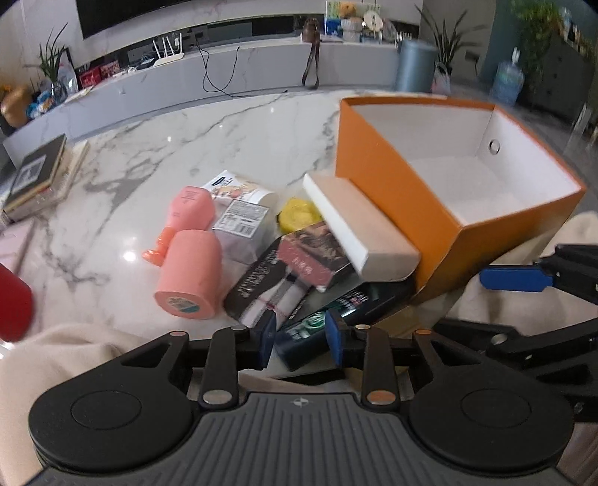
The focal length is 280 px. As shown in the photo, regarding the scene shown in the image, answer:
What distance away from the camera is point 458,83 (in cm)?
192.3

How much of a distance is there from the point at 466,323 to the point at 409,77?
1.87 meters

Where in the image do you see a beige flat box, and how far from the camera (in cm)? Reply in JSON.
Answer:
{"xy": [359, 228], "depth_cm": 23.6}

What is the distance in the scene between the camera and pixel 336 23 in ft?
4.76

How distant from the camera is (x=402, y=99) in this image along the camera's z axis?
31.7 centimetres

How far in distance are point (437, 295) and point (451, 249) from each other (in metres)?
0.09

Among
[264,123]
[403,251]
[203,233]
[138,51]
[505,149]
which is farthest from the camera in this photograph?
[138,51]

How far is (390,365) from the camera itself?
74 mm

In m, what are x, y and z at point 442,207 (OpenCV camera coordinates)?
(0.104, -0.030, 0.185)

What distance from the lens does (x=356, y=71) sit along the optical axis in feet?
5.19

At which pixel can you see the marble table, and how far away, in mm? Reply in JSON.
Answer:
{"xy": [232, 131], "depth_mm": 478}

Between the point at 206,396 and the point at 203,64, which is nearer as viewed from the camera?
the point at 206,396

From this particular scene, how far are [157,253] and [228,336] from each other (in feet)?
0.75

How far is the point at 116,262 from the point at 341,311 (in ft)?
0.93

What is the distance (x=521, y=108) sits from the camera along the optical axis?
71.72 inches

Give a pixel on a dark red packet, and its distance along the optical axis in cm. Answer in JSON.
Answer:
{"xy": [314, 258], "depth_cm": 23.7}

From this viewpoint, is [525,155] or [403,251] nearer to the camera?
[403,251]

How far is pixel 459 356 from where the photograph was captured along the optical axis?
0.08 meters

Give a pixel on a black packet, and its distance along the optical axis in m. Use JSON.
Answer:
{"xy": [258, 284], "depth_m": 0.260}

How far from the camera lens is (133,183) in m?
0.40

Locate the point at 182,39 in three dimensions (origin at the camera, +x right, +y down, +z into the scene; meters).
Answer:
(-0.794, -1.411, 1.358)

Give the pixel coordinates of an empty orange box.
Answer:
(441, 194)

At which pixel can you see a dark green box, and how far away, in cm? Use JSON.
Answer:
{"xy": [306, 329], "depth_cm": 22.3}
